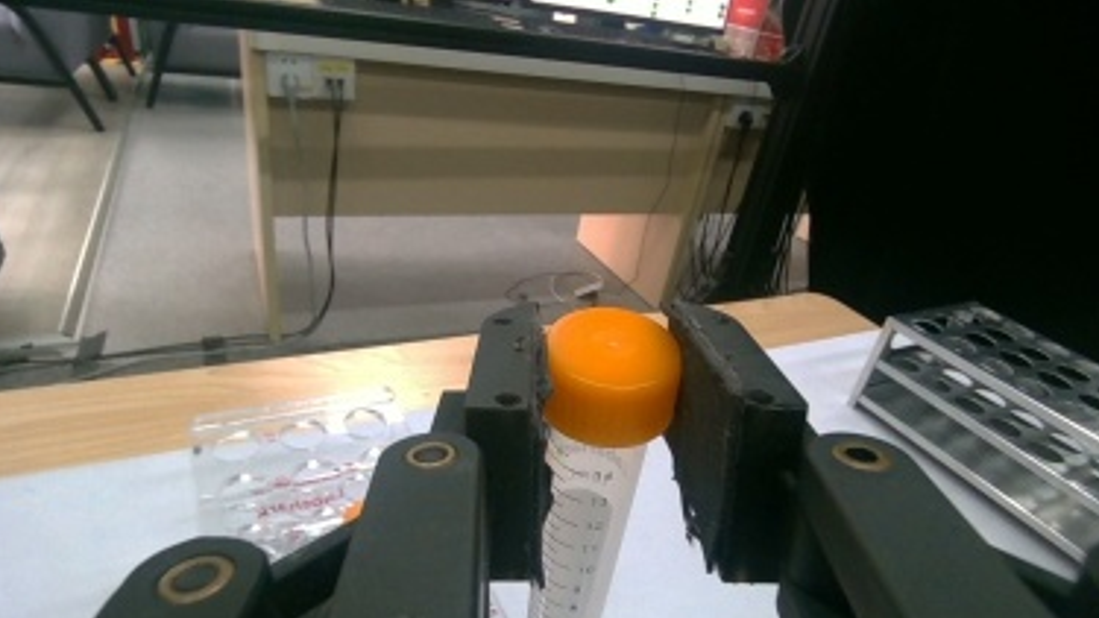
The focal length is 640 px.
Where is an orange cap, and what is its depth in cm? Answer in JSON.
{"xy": [613, 358], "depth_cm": 9.9}
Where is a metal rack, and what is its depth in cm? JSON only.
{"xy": [1024, 391], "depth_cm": 36.1}
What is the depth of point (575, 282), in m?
2.136
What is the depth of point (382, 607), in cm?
4.9
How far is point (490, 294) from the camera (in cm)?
197.2
